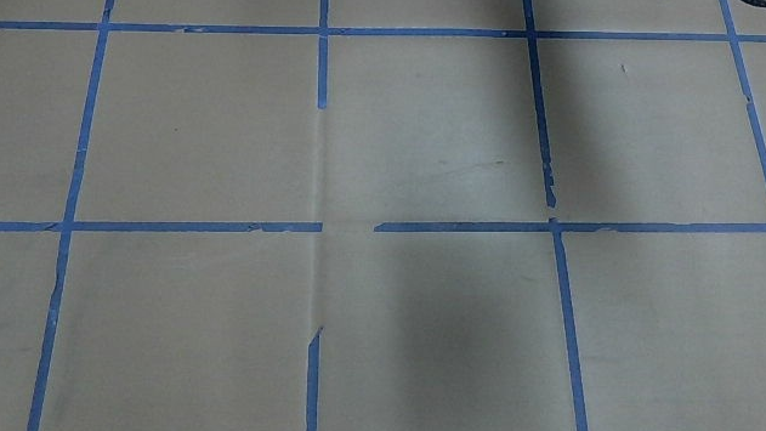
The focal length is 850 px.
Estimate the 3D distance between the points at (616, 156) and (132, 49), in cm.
54.4
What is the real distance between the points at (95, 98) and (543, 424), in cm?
56.3
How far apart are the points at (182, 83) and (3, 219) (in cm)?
22.7
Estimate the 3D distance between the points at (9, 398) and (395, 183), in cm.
40.9
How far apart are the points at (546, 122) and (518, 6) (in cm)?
15.4
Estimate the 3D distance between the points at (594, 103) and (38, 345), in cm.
61.6
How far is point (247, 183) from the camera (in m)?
0.87
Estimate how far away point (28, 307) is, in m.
0.80
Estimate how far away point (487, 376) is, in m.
0.79
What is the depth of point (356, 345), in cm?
79.6
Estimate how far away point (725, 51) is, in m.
0.98
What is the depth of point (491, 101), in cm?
93.6
